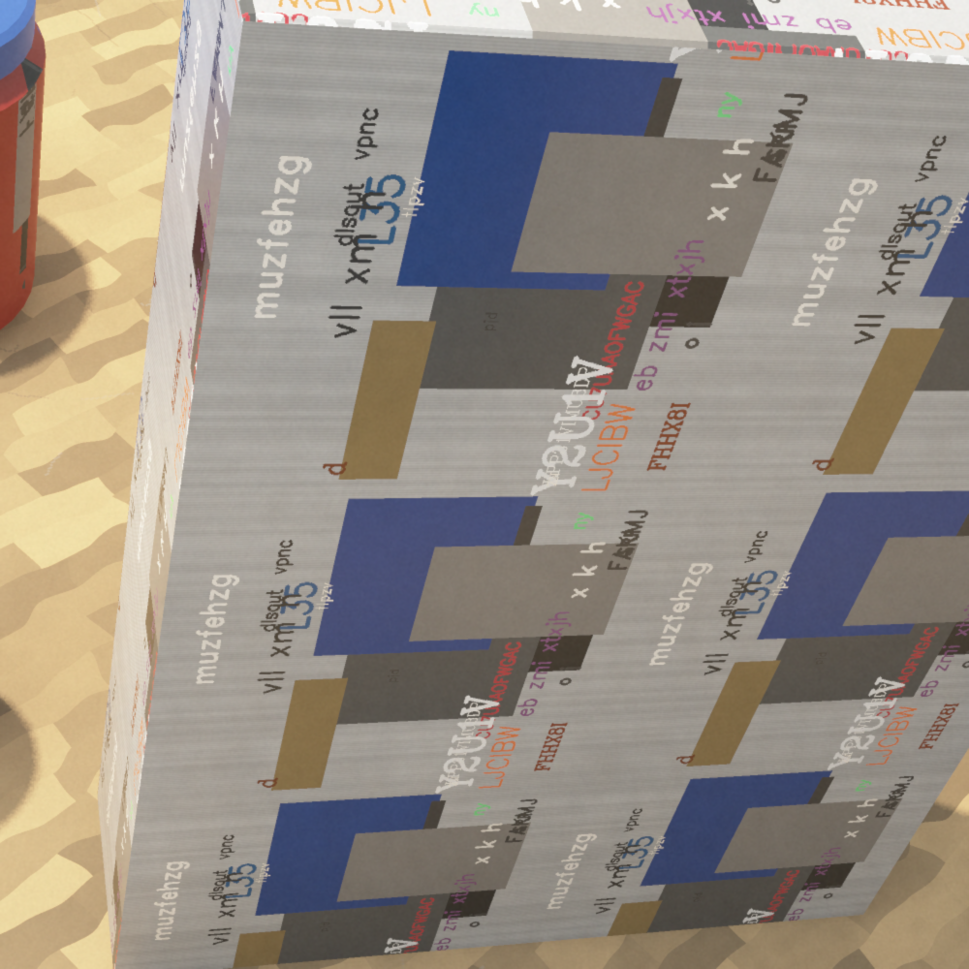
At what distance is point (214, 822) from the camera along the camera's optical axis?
0.417m

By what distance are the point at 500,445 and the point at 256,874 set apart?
0.141 metres

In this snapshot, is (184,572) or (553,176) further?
(184,572)

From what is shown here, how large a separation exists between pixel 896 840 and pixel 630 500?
0.167 metres

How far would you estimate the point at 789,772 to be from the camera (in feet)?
1.485

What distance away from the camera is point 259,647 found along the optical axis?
37.6 cm

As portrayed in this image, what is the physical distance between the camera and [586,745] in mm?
426

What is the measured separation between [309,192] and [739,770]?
20.6cm

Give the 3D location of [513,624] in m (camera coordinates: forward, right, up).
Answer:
(0.388, 0.006, -0.028)

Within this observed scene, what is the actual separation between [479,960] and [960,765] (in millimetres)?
165

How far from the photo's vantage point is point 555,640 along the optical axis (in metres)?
0.395

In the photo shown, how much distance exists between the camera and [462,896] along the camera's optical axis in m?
0.462

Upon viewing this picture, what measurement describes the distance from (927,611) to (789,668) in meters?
0.032

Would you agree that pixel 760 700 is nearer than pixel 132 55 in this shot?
Yes

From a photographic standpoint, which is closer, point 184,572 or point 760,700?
point 184,572

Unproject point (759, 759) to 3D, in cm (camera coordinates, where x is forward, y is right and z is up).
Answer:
(44.5, 6.4, -6.4)

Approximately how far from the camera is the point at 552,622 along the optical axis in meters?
0.390

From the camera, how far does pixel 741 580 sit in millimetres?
394

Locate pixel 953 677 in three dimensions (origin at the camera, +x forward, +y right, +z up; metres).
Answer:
(0.437, 0.107, -0.044)

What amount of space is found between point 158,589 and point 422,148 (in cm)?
11.6

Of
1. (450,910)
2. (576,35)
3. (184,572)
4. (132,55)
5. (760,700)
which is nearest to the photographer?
(576,35)

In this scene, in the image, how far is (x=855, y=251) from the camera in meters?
0.332

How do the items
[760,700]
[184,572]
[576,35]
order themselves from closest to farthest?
[576,35], [184,572], [760,700]
